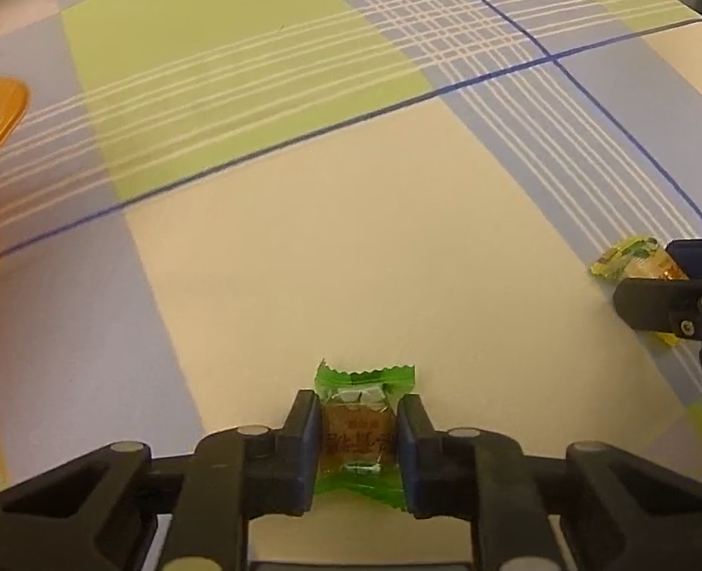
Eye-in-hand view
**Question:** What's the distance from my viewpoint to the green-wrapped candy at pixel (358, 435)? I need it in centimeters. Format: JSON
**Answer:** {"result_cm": 14}

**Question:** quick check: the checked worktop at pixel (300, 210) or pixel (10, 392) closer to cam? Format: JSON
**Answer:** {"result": "pixel (10, 392)"}

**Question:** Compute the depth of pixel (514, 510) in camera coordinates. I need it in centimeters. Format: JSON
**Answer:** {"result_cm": 7}

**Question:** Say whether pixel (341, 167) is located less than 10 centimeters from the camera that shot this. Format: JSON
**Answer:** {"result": false}

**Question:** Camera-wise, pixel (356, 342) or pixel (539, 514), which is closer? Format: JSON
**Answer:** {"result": "pixel (539, 514)"}

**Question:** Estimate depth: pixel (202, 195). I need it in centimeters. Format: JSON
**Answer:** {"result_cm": 22}

